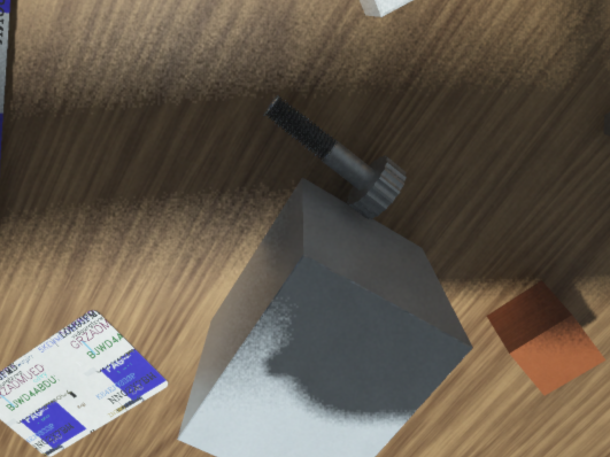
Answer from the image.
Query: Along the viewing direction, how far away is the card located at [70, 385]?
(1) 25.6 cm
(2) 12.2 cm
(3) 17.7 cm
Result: (1)
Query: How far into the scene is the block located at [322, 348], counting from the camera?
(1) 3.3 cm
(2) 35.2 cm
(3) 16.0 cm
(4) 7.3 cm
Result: (3)
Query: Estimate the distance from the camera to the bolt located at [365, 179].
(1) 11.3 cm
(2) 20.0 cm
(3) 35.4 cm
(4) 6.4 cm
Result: (2)
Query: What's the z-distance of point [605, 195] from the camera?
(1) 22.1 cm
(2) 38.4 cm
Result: (1)
